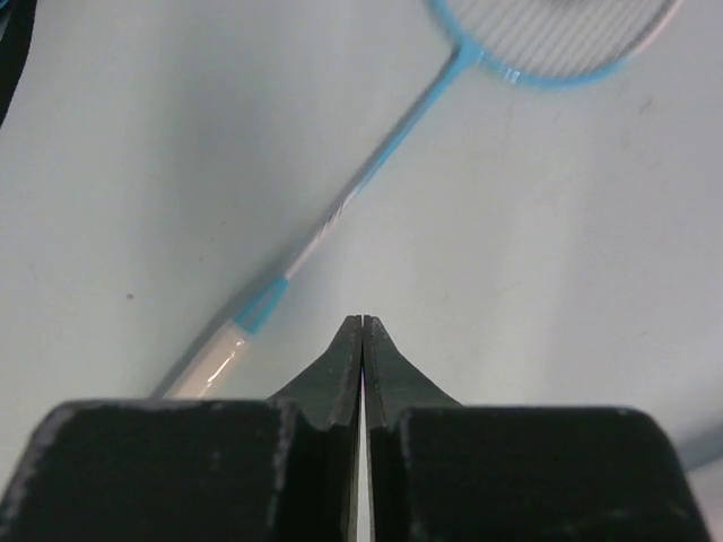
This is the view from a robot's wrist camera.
- Tell me the distance from the viewpoint to the surface at (507, 396).
(1) 33 cm (2) 62 cm
- (1) 33 cm
- Farther one, the surface at (447, 207) or the surface at (362, 498)?
(1) the surface at (362, 498) (2) the surface at (447, 207)
- (2) the surface at (447, 207)
- What is the true 3D distance from the surface at (362, 498) to the surface at (447, 207)?
(1) 41 cm (2) 25 cm (3) 16 cm
- (2) 25 cm
- What distance separates the surface at (35, 396) from the camera?
(1) 19 cm (2) 31 cm
- (2) 31 cm
- 45 cm — is the surface at (245, 59) closer than that to the camera?
(1) Yes (2) No
- (1) Yes
- What's the camera depth reading for the surface at (508, 172)?
(1) 32 cm (2) 21 cm
- (1) 32 cm
- Estimate the distance from the camera to the surface at (686, 235).
(1) 119 cm (2) 63 cm (3) 33 cm
- (3) 33 cm
